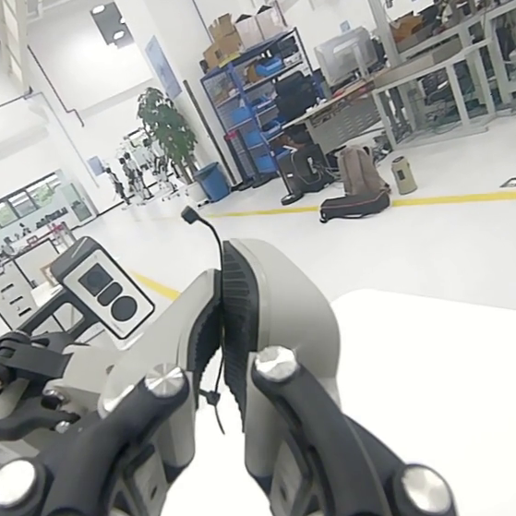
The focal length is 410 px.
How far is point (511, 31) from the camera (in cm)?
355.3
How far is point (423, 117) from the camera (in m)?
4.124
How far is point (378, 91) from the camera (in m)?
3.933
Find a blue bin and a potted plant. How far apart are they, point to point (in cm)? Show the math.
Blue bin: at (210, 176), depth ≈ 559.6 cm
Potted plant: at (161, 119), depth ≈ 559.0 cm
Offset in the image plane ≈ 103.0 cm
Depth offset = 559.6 − 559.0 = 0.6 cm
Total distance = √(offset in the image plane² + depth offset²) = √(103.0² + 0.6²) = 103.0 cm
